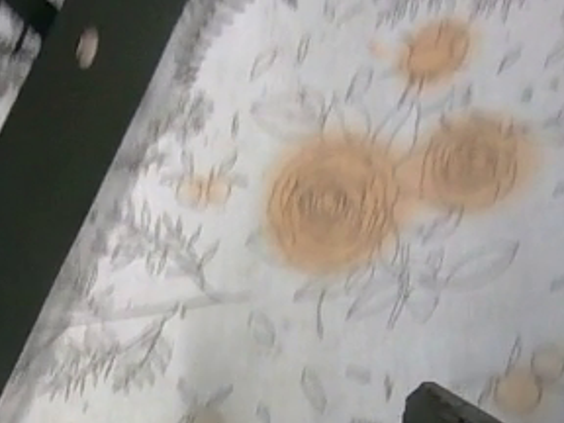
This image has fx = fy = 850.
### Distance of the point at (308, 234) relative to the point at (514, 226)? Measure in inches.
2.3 inches.

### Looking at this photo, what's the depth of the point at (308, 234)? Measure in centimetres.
26.1 centimetres.

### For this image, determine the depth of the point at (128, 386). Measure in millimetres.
261 millimetres.

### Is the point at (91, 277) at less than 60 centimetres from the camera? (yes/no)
Yes.

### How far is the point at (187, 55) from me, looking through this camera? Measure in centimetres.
29.9 centimetres.

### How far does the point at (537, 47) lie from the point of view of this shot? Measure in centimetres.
26.0 centimetres.

